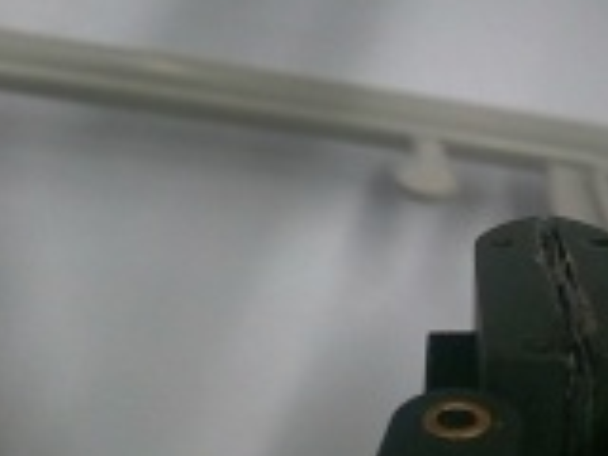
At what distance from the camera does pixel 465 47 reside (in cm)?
16.8

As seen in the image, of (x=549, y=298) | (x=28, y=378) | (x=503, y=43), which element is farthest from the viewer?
(x=503, y=43)

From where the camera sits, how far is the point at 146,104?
160 mm

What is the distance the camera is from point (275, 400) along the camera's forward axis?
0.140m

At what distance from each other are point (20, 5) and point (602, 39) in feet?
0.387

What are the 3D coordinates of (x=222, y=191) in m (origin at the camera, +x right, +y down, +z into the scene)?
(-0.014, -0.007, 0.157)

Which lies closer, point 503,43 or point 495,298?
point 495,298

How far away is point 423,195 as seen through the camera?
0.153 metres

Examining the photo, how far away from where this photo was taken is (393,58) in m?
0.168

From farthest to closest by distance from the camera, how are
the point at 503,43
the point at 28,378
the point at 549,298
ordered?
1. the point at 503,43
2. the point at 28,378
3. the point at 549,298

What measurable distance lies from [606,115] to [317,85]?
58 millimetres

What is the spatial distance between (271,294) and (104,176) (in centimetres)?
3.8

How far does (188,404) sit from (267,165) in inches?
1.82

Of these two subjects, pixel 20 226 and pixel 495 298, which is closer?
pixel 495 298

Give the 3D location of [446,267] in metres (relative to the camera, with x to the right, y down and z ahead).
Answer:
(0.026, 0.007, 0.148)

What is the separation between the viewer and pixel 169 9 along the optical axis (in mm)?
176

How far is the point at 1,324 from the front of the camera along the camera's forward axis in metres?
0.149

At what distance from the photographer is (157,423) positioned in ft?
0.459

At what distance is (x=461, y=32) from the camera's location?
0.170 m

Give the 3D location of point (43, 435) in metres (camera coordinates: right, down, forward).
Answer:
(-0.040, 0.033, 0.140)

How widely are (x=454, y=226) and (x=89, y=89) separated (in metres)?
0.070

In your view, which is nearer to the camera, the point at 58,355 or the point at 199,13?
the point at 58,355
